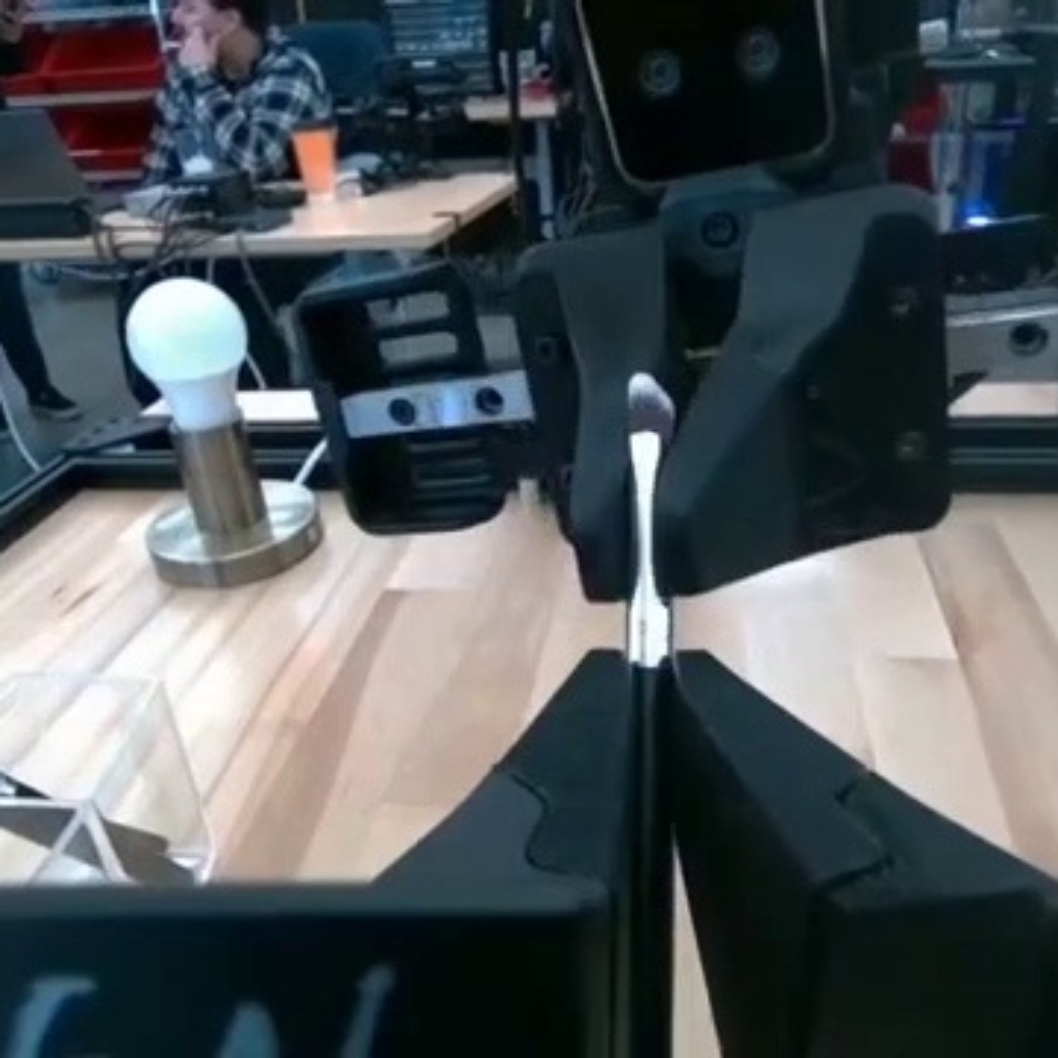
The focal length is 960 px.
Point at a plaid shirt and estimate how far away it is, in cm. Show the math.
Pixel: (224, 116)
Edge pixels: (157, 111), (330, 103)
Size in the image = √((330 - 157)² + (111 - 103)²) = 173 px
Actual size ≈ 41.5 cm
Depth = focal length · actual size / size in the image = 960 · 41.5 / 173 = 230.3 cm
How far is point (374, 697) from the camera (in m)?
0.415
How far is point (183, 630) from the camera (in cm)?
47.0
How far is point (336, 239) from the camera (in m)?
1.731
